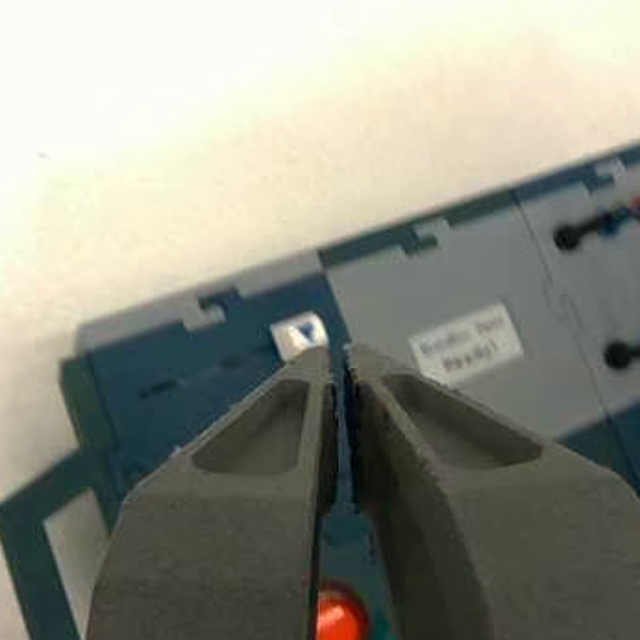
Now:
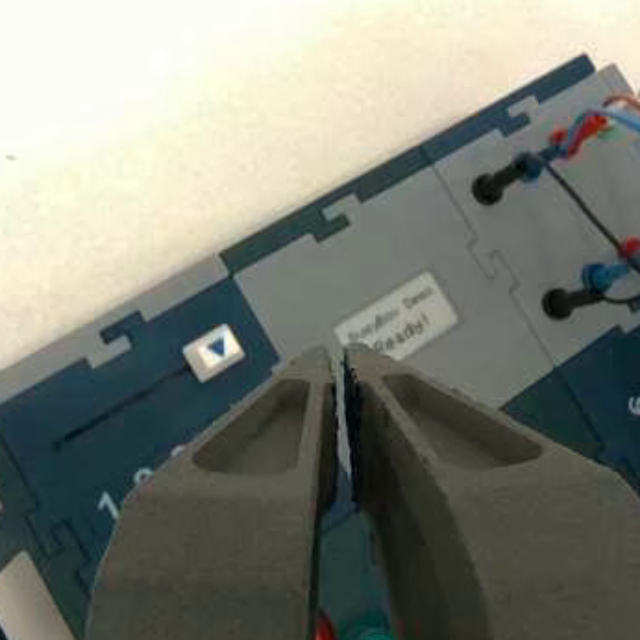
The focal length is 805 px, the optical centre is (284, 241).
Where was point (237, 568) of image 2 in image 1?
on the gripper
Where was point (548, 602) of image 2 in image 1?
on the gripper
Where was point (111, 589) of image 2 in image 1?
on the gripper
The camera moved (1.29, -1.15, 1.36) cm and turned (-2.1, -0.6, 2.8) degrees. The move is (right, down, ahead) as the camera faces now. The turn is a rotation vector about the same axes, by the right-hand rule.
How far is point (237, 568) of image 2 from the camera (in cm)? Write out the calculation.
In image 1: it moves with the camera, so can't triangulate
Depth by eye ~ 7.2 cm
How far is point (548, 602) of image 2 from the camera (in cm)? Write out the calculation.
In image 1: it moves with the camera, so can't triangulate
Depth by eye ~ 7.0 cm
